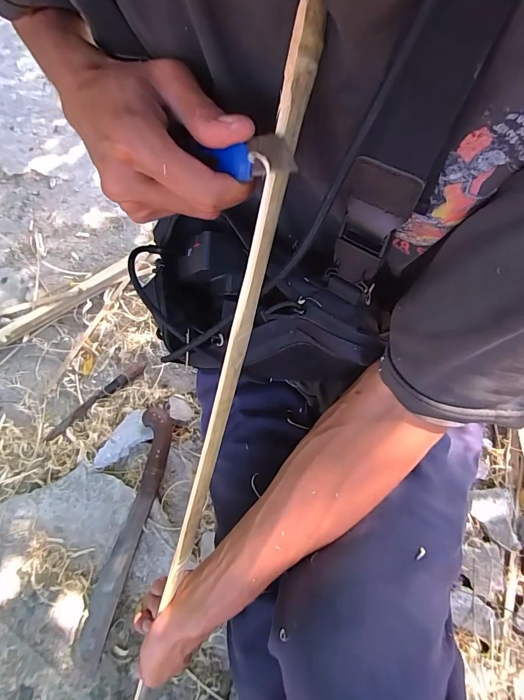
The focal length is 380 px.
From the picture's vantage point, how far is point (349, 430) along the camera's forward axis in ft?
0.891

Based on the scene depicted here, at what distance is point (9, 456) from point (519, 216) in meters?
0.901

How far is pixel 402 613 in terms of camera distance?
0.236m

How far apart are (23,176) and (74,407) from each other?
0.781 meters

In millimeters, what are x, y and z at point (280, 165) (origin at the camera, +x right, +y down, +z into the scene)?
(9, -89, 182)

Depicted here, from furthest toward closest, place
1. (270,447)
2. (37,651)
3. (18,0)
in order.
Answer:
(37,651), (270,447), (18,0)

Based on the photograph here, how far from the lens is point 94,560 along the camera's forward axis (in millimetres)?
663

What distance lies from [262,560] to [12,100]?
1.630 meters

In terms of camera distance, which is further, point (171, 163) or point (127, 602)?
point (127, 602)

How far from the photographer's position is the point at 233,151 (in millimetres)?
200

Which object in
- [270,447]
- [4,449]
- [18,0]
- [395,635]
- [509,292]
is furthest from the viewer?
[4,449]

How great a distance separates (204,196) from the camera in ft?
0.657

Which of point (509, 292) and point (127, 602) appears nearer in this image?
point (509, 292)

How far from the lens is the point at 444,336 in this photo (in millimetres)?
203

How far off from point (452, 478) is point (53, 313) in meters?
0.907

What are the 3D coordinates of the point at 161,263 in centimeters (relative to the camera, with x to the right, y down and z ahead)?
(-9.2, -8.0, 34.9)

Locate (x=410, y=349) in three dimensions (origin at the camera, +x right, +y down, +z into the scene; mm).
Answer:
(90, -1, 229)

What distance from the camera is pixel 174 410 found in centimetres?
77.7

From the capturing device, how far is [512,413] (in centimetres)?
23.2

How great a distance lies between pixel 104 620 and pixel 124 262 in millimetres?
747

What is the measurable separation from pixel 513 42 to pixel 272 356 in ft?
0.792

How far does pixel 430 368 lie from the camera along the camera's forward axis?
217 millimetres
